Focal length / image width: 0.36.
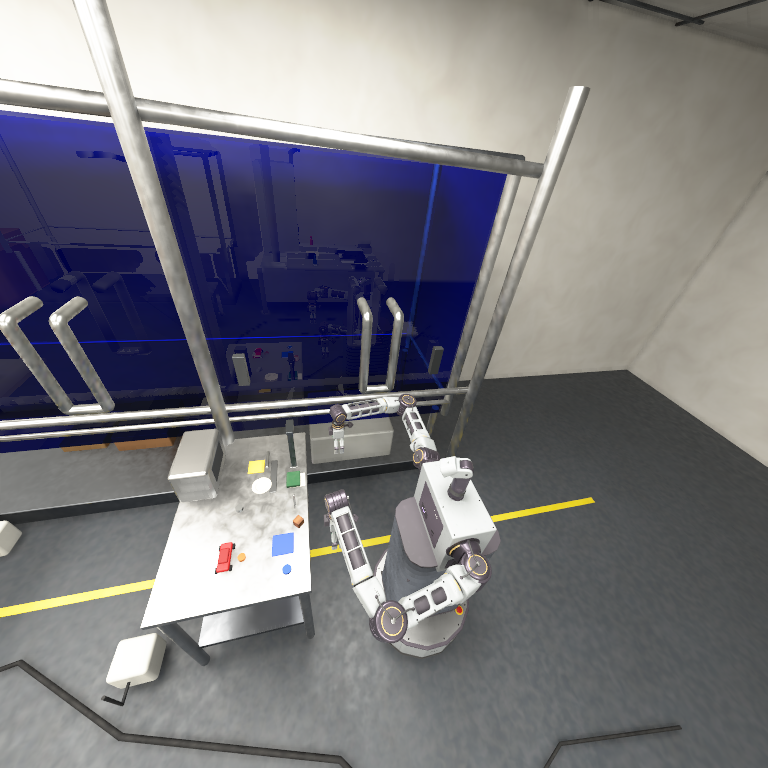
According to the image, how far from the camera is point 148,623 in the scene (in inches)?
47.06

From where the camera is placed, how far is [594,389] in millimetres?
4202

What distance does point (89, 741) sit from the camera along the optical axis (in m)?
1.438

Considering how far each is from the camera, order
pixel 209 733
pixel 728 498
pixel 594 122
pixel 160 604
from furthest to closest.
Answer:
pixel 728 498, pixel 594 122, pixel 209 733, pixel 160 604

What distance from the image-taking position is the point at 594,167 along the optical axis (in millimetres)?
2776

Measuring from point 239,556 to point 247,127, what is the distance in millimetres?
1736

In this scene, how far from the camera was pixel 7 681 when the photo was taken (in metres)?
1.562

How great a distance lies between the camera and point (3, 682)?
1.558 m

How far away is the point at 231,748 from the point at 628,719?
207.4cm

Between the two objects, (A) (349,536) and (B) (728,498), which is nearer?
(A) (349,536)

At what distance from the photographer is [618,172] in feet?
9.357

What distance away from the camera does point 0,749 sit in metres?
1.396

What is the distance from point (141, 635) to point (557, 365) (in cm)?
491.6

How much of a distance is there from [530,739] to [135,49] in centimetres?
439.1

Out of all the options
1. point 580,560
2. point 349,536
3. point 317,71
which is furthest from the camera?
point 580,560

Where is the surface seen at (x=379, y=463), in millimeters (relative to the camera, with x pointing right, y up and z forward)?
(-40, -701, 2695)

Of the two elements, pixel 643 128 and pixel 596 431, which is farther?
pixel 596 431

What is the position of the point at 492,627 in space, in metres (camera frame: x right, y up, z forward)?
(0.690, -1.547, 1.942)

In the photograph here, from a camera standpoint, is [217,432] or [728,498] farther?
[728,498]

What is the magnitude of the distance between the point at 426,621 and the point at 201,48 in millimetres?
3613

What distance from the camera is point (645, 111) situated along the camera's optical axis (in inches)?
101.96

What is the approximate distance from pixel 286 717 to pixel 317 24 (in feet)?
12.894

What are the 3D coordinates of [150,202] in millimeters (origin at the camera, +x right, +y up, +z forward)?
(-849, 660, 1111)
